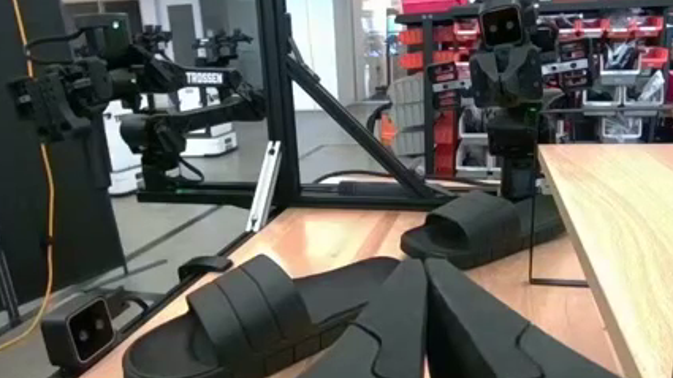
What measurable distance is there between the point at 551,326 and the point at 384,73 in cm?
445.8

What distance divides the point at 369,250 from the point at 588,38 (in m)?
1.67

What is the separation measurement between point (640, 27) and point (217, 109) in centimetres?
171.0

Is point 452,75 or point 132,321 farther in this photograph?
point 452,75

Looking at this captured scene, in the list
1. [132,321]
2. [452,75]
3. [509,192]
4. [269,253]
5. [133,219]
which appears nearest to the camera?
[132,321]

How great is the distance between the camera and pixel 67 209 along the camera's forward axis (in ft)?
7.60

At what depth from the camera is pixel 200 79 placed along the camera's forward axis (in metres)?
0.80

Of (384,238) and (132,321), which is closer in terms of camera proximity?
(132,321)

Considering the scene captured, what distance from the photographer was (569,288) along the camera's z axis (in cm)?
49.1

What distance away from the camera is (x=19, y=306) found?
85.75 inches

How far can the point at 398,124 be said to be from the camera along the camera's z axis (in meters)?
2.57

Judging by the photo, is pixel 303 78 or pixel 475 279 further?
pixel 303 78

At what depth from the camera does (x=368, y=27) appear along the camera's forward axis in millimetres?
4624

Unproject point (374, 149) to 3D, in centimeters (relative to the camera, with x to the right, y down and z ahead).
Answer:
(5.6, -5.7, 73.9)

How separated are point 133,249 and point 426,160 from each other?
1609 mm

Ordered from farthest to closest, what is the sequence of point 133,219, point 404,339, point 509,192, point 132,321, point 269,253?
point 133,219
point 509,192
point 269,253
point 132,321
point 404,339

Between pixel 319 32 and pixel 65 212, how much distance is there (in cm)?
298.5

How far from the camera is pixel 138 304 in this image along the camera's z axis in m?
0.51

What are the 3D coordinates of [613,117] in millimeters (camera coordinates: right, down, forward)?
(1042, -268, 1854)

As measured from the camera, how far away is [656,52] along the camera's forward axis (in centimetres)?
182.2

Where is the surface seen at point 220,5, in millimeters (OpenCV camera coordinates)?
(-971, -1560, 4418)

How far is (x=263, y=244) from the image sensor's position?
65.9 centimetres

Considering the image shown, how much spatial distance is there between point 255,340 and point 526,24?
1.480 feet
